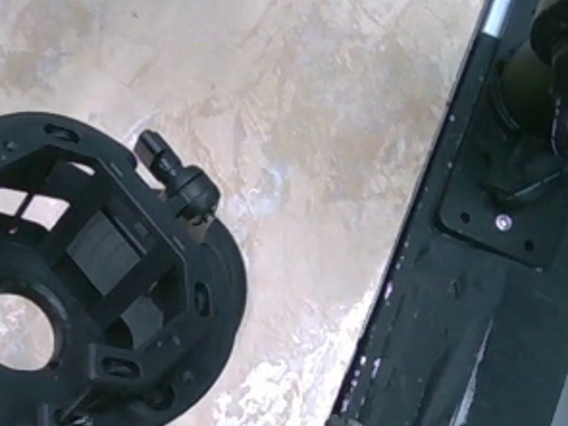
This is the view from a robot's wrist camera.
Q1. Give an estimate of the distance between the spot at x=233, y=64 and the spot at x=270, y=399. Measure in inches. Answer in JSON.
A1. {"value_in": 7.8}

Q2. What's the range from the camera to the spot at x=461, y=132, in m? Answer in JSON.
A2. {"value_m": 0.523}

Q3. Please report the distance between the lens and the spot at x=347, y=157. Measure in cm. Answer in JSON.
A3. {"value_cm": 50.7}

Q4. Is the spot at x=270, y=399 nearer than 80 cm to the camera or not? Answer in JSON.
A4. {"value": true}

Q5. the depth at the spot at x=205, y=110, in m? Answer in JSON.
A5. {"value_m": 0.495}

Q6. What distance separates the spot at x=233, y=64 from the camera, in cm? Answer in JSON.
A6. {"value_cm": 50.7}

